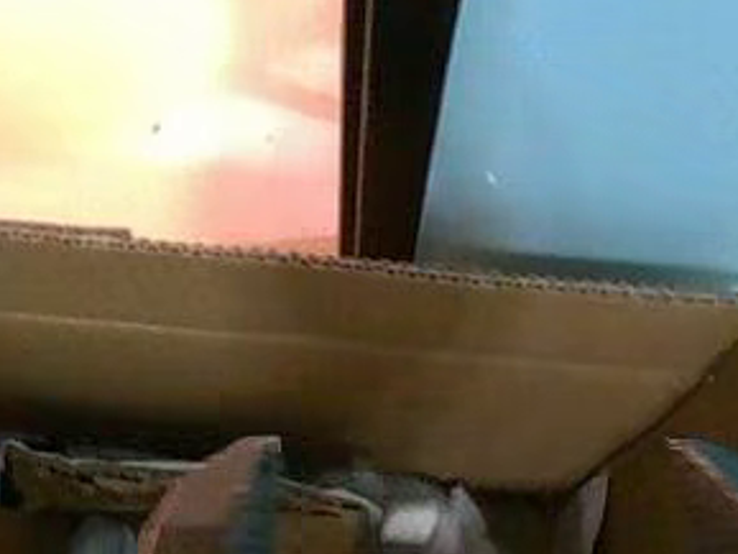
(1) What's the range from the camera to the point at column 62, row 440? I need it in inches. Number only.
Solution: 24.4
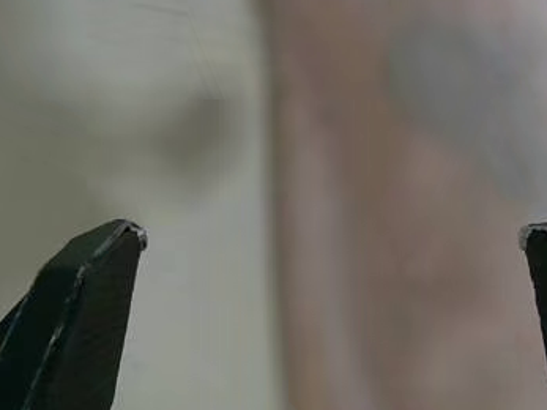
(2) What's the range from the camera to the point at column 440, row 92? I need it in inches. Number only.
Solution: 7.7
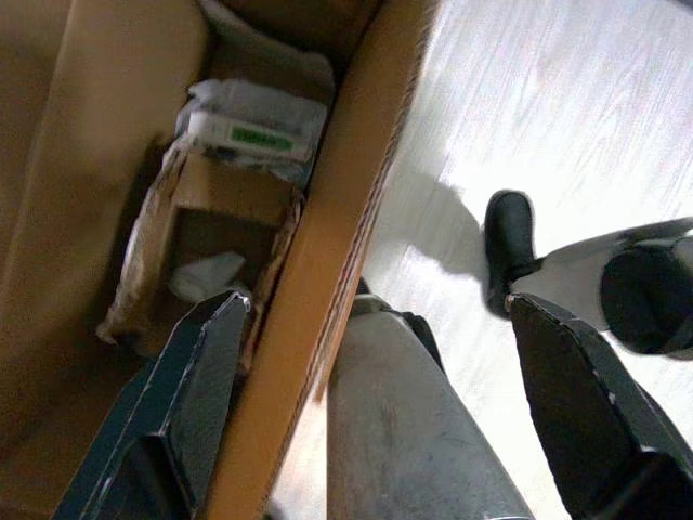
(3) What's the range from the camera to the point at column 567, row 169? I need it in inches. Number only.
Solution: 24.2
